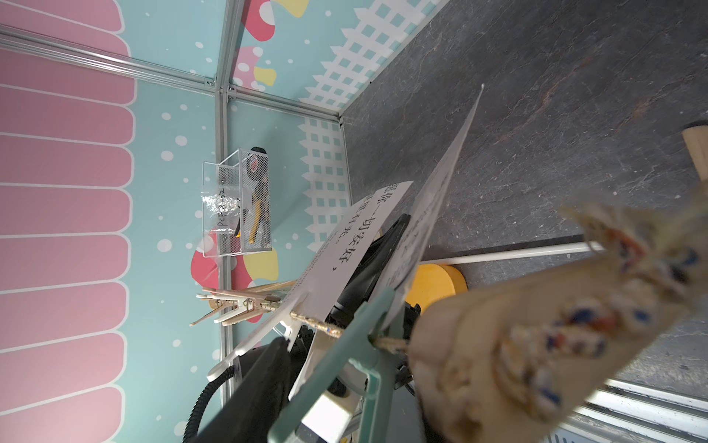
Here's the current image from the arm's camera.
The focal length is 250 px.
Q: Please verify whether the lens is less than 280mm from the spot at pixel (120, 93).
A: no
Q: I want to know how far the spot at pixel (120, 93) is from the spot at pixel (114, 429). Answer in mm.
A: 747mm
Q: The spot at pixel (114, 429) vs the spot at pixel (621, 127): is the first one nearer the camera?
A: no
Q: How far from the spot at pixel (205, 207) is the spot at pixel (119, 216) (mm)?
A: 191mm
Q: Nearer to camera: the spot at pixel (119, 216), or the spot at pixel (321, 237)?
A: the spot at pixel (119, 216)
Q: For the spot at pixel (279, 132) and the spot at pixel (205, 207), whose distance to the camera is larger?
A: the spot at pixel (279, 132)
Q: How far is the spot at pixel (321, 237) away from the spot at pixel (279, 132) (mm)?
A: 381mm
